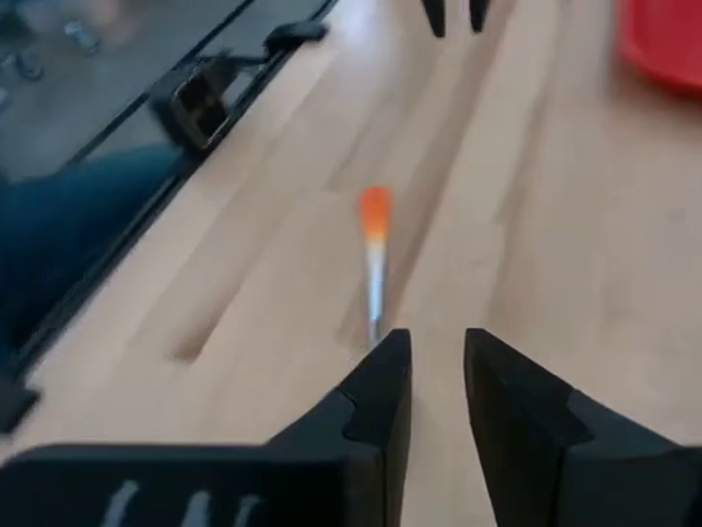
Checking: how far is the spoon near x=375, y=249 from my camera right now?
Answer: 26.0 centimetres
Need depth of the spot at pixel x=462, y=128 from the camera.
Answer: 31.0 centimetres
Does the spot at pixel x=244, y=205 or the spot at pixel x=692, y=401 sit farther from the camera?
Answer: The spot at pixel x=244, y=205
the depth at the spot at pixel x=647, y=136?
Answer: 26.8 centimetres
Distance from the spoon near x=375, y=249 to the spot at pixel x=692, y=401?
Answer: 16.1 centimetres
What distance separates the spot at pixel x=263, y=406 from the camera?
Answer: 21.8 centimetres
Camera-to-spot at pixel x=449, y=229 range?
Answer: 25.8 centimetres
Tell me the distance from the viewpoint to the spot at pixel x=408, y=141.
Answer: 31.4 centimetres
